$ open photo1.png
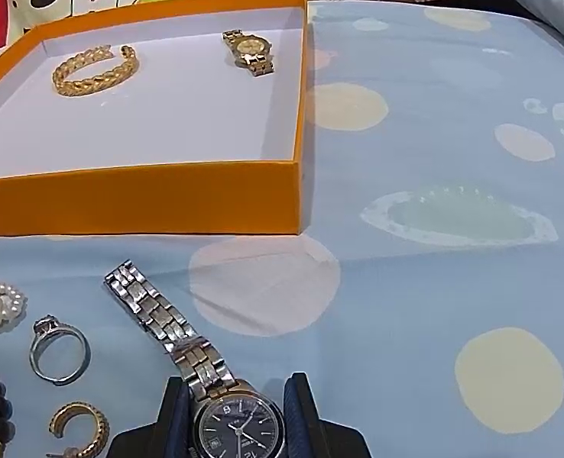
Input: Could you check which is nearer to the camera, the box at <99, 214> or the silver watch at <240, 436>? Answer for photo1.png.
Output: silver watch
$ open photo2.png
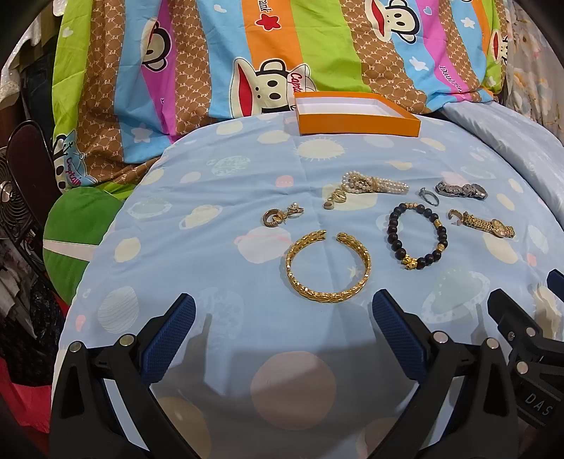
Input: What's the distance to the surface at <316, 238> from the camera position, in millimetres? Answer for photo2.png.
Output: 168
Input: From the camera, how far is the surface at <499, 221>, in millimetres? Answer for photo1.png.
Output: 166
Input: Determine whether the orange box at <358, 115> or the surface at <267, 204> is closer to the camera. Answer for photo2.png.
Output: surface at <267, 204>
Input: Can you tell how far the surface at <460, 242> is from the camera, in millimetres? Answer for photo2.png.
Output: 140
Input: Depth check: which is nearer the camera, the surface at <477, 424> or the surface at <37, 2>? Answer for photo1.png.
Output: surface at <477, 424>
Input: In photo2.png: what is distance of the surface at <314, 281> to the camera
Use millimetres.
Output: 143
